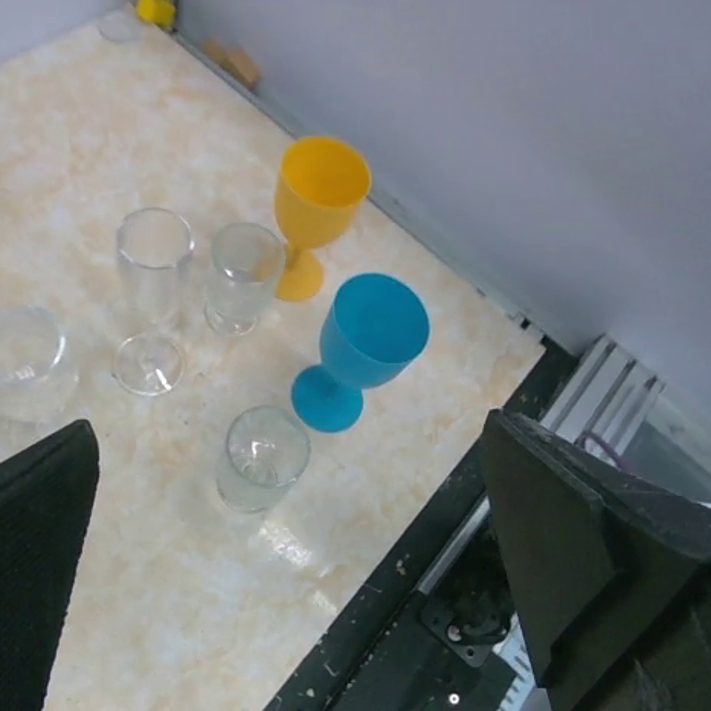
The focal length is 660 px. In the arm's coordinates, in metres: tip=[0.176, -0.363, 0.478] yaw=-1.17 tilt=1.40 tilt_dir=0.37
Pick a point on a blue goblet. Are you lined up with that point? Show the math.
Blue goblet: pixel (376, 330)
Where the gripper would land if it went straight down: (179, 643)
Offset right in the picture ≈ 0.139 m
Offset up in the picture ≈ 0.241 m
Picture right, in the arm's axes = (cos(yaw), sin(yaw)) = (cos(-1.17), sin(-1.17)) = (0.390, -0.921)
Picture up, in the arm's axes = (-sin(yaw), cos(yaw)) = (0.921, 0.390)
Move = offset right × picture right + offset up × picture up = 0.139 × (0.390, -0.921) + 0.241 × (0.921, 0.390) = (0.276, -0.034) m
Target = tip + move = (0.176, -0.363) + (0.276, -0.034) = (0.452, -0.397) m
Distance to move = √(0.276² + (-0.034)²) = 0.278 m
Lined up (within 0.02 m)? 0.278 ≥ 0.02, so no
